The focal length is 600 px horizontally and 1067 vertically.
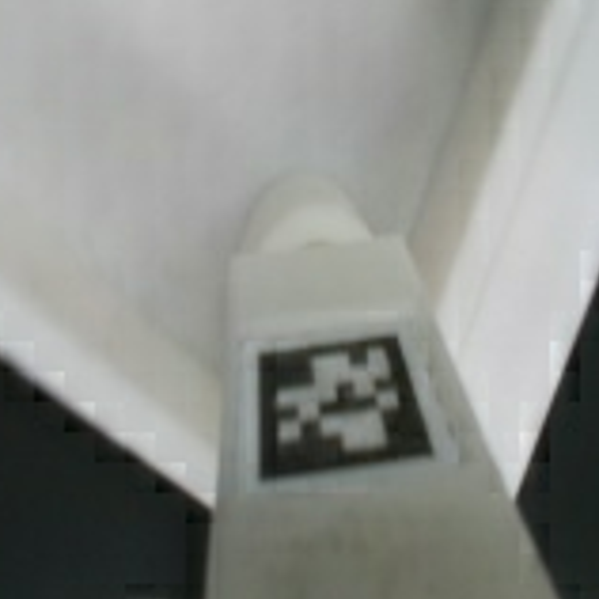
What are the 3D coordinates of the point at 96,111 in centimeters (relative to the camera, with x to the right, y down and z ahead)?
(-4.4, -2.3, 13.3)

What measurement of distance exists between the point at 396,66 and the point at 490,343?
0.140ft

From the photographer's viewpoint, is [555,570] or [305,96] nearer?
[305,96]

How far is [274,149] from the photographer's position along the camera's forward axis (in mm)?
139

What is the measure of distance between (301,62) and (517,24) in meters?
0.05

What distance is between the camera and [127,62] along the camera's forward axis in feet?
0.43

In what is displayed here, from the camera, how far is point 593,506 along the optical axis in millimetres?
162

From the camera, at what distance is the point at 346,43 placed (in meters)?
0.14

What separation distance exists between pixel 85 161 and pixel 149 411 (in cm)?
3.8

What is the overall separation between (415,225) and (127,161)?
2.63 inches

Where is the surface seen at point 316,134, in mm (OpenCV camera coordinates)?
(4, -22, 139)

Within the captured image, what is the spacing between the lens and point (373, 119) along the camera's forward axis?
14.0cm

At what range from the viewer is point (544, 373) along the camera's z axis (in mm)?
124

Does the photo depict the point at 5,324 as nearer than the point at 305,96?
Yes

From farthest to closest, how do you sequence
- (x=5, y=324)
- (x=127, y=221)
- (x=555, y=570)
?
(x=555, y=570) > (x=127, y=221) > (x=5, y=324)

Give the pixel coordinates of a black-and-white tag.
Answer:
(346, 449)

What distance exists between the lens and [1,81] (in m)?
0.13

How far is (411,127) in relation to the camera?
0.464ft
